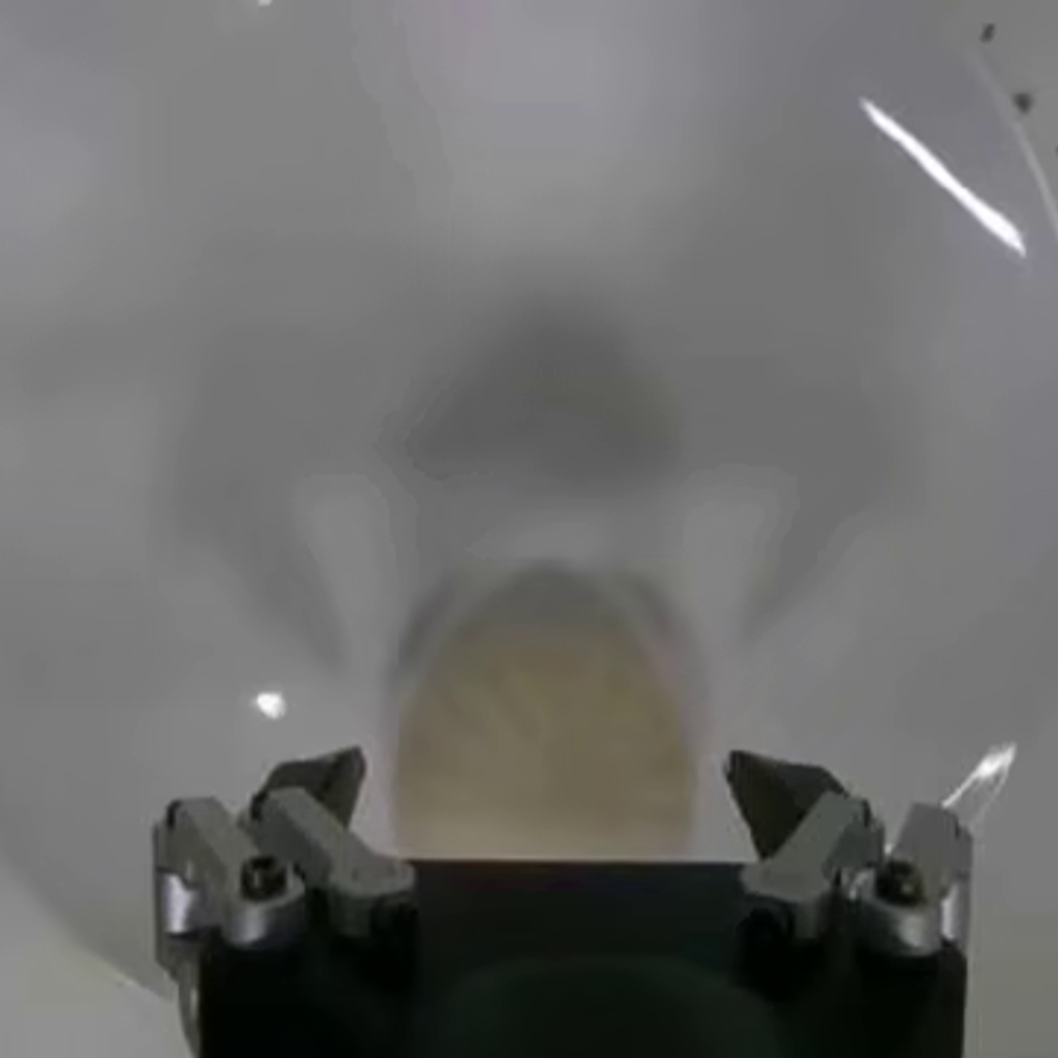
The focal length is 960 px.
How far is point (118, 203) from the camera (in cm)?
23.6
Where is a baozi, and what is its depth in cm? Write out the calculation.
Pixel: (546, 710)
Opposite edges: (397, 713), (684, 713)
Apparent size = 684 − 397 = 287 px
Actual size ≈ 7.9 cm
Distance = focal length × actual size ÷ apparent size = 960 × 7.9 ÷ 287 = 26.4 cm
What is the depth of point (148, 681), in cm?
25.1
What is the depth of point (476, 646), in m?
0.261
